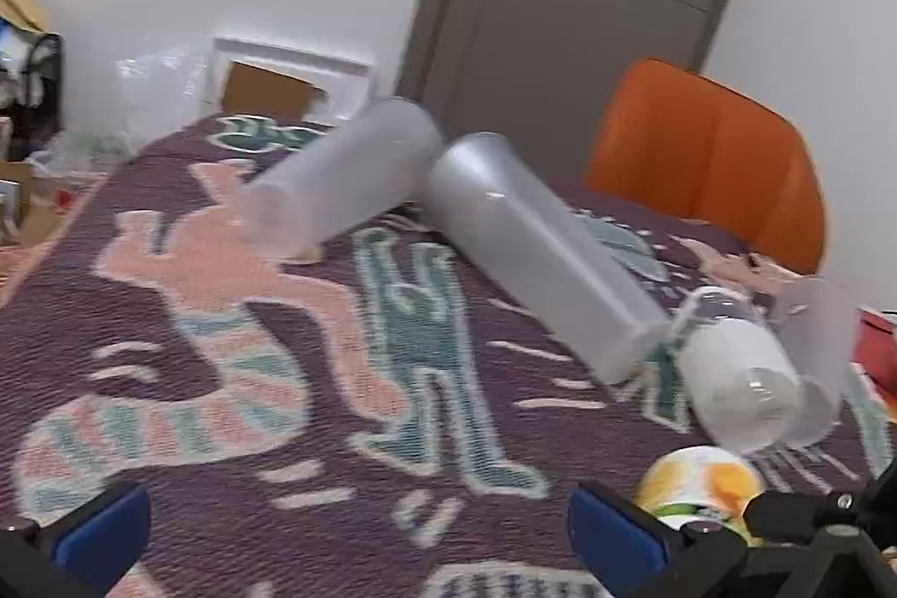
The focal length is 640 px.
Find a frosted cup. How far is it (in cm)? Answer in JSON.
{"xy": [370, 162], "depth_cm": 41.0}
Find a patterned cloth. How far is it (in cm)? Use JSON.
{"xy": [356, 441], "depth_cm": 28.1}
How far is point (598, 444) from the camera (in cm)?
31.8
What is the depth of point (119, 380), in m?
0.275
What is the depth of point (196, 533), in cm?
22.2
